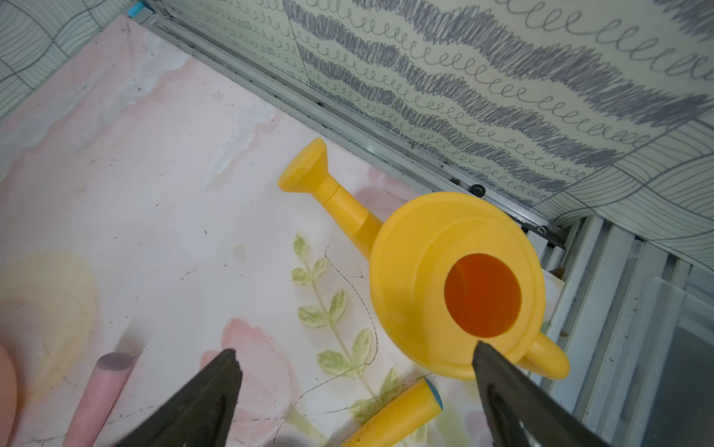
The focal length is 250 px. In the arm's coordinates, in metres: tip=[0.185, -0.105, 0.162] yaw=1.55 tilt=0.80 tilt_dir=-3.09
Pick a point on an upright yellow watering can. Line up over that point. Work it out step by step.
Upright yellow watering can: pixel (444, 278)
Spot straight below the gripper: (366, 331)
Offset right in the image ≈ 0.048 m
Offset up in the image ≈ 0.034 m
Image right, in the arm's axes = (cos(yaw), sin(yaw)) = (cos(1.55), sin(1.55)) = (0.021, 1.000)
Image up, in the arm's axes = (-sin(yaw), cos(yaw)) = (-1.000, 0.021)
Move = offset right × image right + offset up × image up = 0.048 × (0.021, 1.000) + 0.034 × (-1.000, 0.021) = (-0.033, 0.049) m
Goal = tip + move = (0.185, -0.105) + (-0.033, 0.049) = (0.152, -0.056) m
Length of the move = √((-0.033)² + 0.049²) = 0.059 m
Lined up before moving (within 0.02 m)? 0.059 ≥ 0.02, so no
